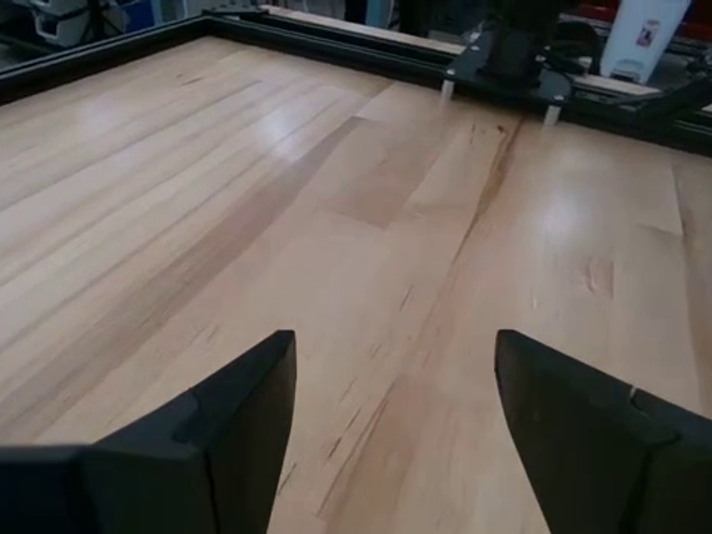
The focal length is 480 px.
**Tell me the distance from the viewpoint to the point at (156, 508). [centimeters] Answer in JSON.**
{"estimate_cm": 4.7}

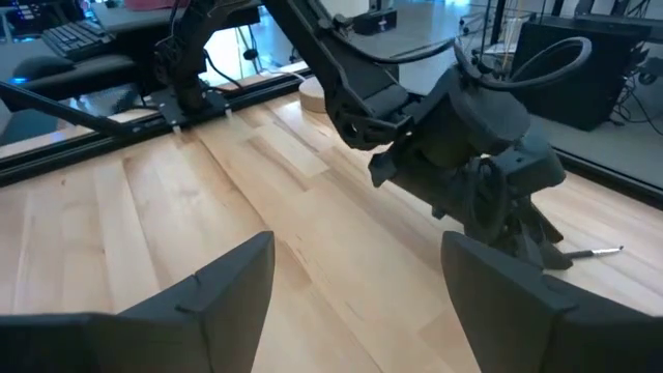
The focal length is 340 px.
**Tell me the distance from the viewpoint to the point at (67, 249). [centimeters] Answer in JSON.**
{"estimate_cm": 42.8}

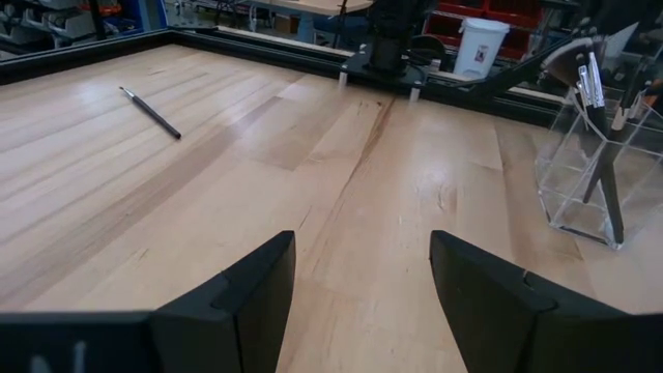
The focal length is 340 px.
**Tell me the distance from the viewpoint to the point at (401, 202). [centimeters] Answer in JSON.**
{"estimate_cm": 27.0}

